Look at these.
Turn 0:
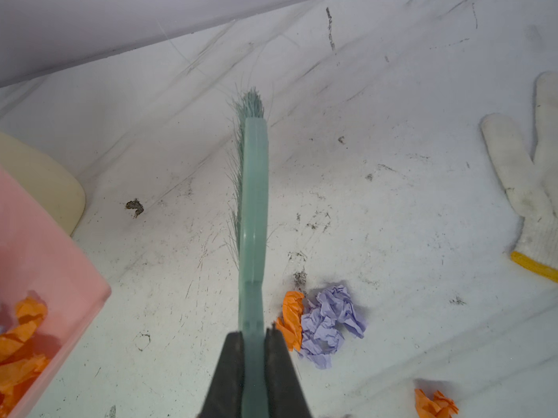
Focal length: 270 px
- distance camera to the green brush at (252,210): 11 cm
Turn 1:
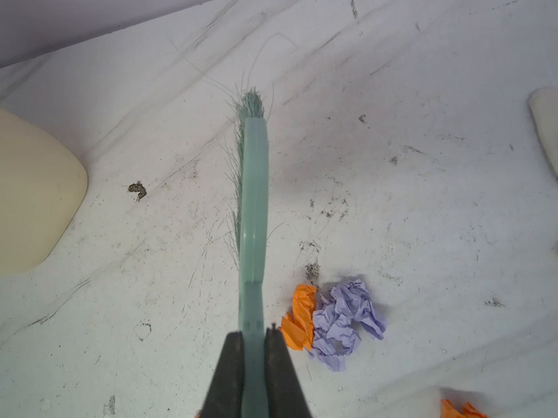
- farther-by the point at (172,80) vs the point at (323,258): 8 cm
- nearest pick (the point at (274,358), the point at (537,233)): the point at (274,358)
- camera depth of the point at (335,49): 33 cm
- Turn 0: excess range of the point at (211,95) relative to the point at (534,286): 10 cm
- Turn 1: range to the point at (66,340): 33 cm
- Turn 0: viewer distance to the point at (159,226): 36 cm
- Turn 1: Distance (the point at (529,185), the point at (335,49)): 24 cm
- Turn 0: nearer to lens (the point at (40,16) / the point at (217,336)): the point at (217,336)
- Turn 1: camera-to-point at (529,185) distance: 27 cm
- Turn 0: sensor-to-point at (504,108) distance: 32 cm
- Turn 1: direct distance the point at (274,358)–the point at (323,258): 22 cm
